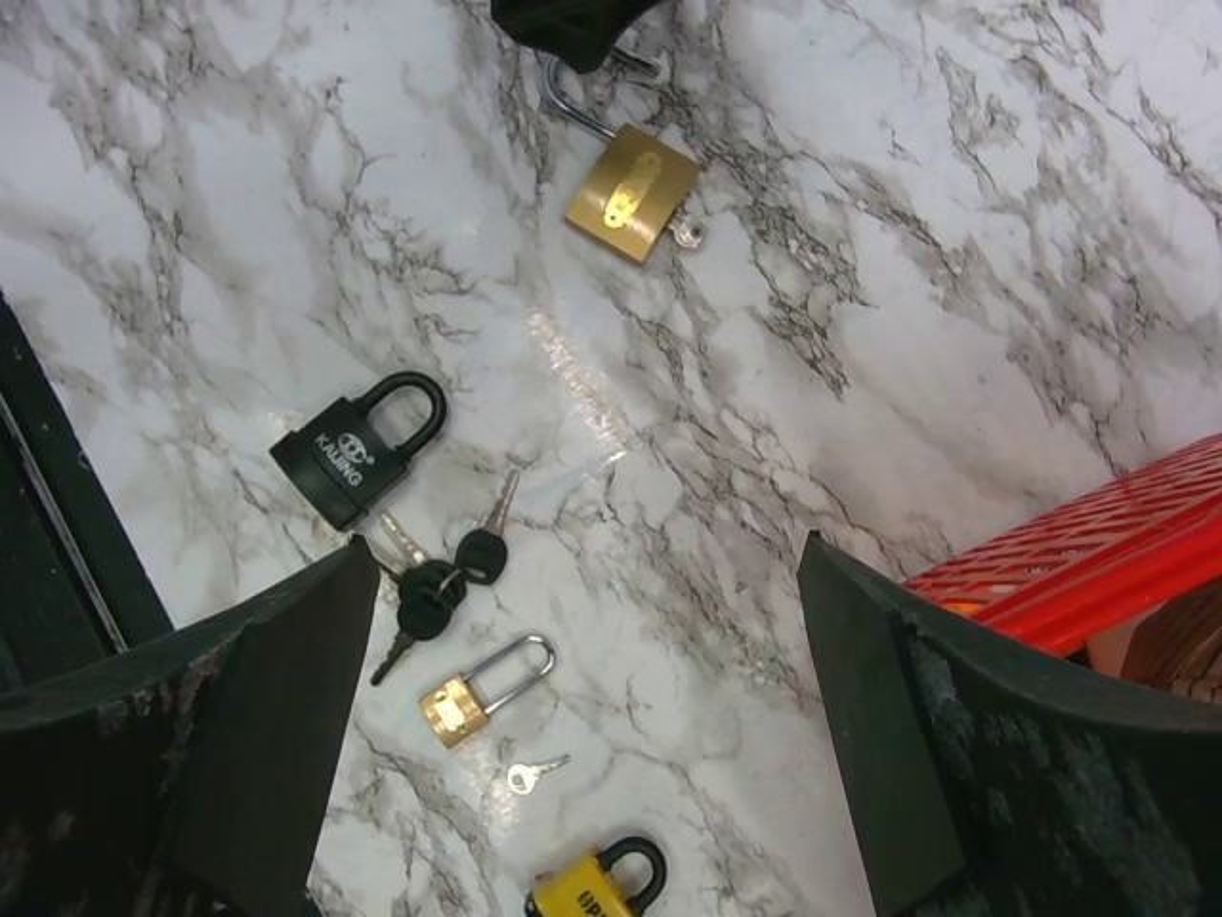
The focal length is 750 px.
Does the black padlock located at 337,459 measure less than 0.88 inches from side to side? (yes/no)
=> No.
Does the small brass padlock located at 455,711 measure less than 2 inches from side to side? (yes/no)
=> Yes.
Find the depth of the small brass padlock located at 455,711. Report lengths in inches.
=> 15.2 inches.
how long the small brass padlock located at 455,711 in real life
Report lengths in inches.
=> 2.9 inches.
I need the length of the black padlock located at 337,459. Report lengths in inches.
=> 3.5 inches.
